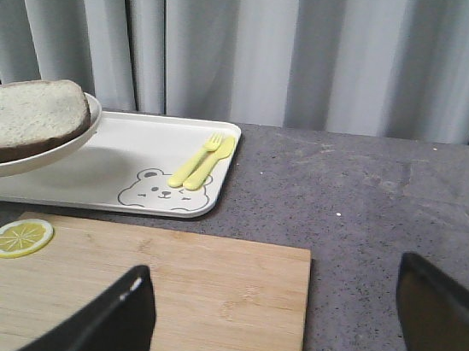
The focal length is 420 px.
- how far is the round white plate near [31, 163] off the gripper centerline, left or right (millimeters)? Number only. Count left as positive.
= +247
- The bread right of the gripper? True or false?
= False.
- how far ahead of the gripper tips is the round white plate along its axis
Use millimeters. Number only.
= 305
- What's the forward offset of the bread from the fingertips along the tool axis (millimeters)? Number only.
= 355
